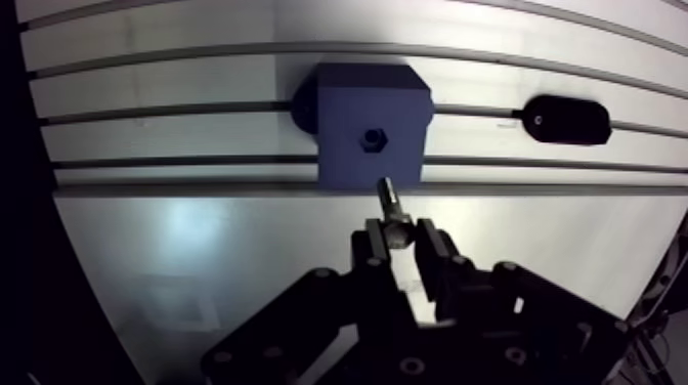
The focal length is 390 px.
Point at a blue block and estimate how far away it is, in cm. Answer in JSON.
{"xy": [371, 138], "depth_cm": 27.2}
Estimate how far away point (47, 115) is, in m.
0.309
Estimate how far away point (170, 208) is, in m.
0.357
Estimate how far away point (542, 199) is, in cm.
36.3
